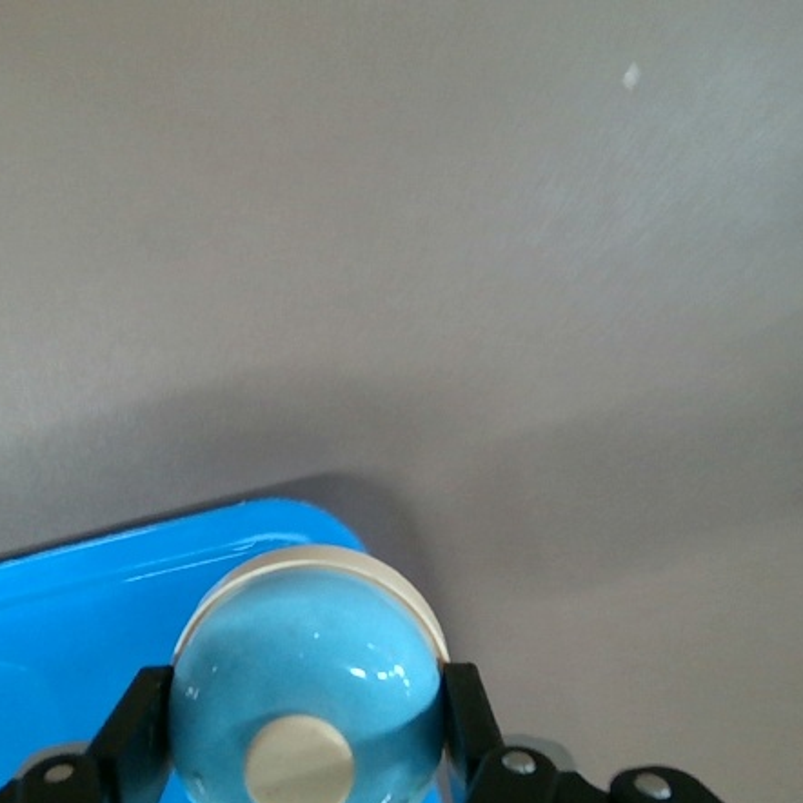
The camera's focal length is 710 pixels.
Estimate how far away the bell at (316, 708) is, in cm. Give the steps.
Real size ≈ 5.5 cm
Edge pixels: (169, 705), (442, 711)
Size in the image = √((442 − 169)² + (711 − 705)²) = 273 px
Distance = focal length × real size ÷ size in the image = 710 × 5.5 ÷ 273 = 14.3 cm
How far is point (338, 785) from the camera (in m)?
0.128
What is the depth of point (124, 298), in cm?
27.1
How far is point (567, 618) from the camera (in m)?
0.273
